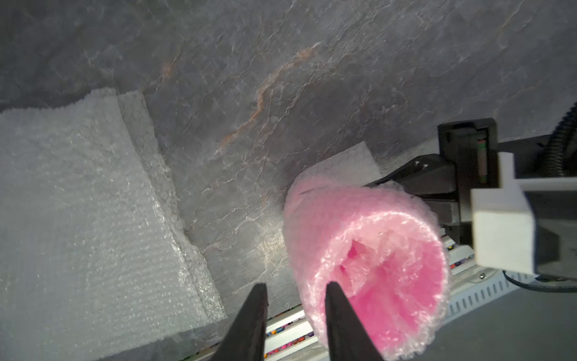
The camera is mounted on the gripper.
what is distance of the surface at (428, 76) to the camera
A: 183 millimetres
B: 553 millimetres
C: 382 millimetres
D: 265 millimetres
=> D
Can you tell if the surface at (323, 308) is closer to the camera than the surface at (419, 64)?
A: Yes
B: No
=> A
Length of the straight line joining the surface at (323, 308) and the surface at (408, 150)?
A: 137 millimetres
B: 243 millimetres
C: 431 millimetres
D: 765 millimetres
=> B
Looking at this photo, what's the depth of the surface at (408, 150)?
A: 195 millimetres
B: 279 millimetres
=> B
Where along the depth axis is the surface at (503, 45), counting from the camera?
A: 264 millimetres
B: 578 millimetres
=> A
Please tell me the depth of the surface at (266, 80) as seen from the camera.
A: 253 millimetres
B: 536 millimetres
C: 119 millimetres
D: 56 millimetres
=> A
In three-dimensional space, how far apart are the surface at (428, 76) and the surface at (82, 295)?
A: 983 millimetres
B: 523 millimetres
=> B
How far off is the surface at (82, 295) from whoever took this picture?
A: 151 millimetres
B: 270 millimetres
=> B
